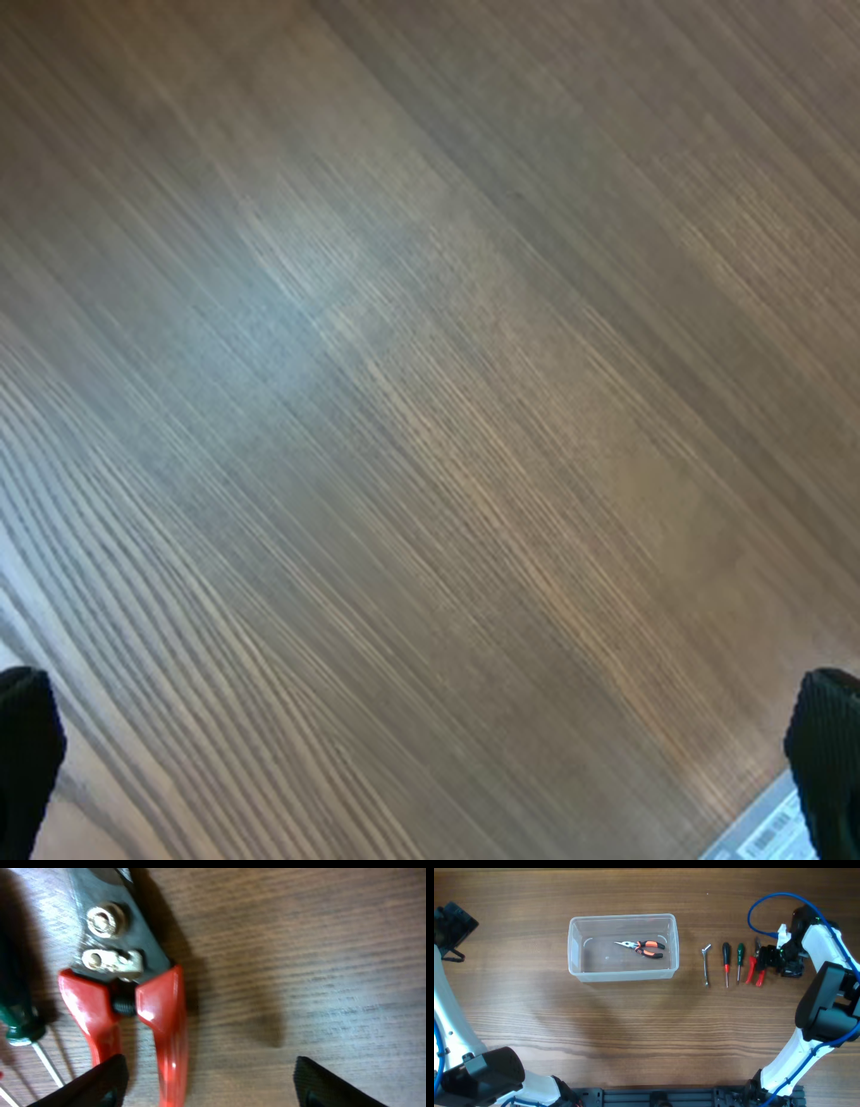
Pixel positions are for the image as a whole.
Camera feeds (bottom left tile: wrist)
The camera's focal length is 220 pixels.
how much sideways and how much vertical for the gripper to target the snips at pixel column 144, row 1007
Tell me briefly.
Answer:
Approximately 2.7cm left and 2.7cm up.
I'd like the distance from the camera to the snips at pixel column 144, row 1007. Answer in a sentence.
Answer:
The depth is 8.7cm.
